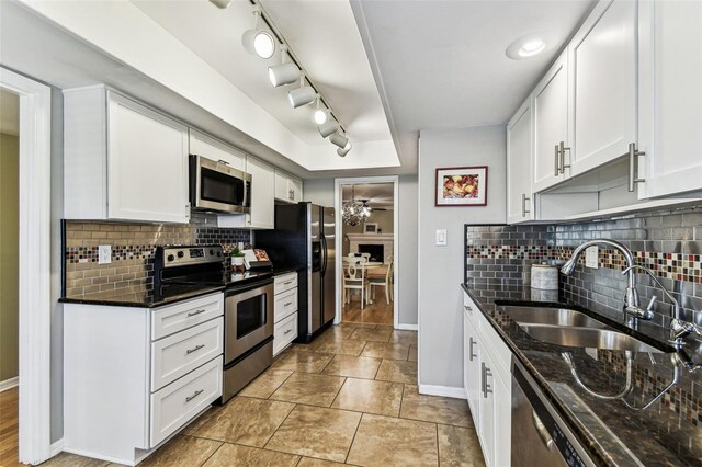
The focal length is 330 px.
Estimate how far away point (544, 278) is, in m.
2.17
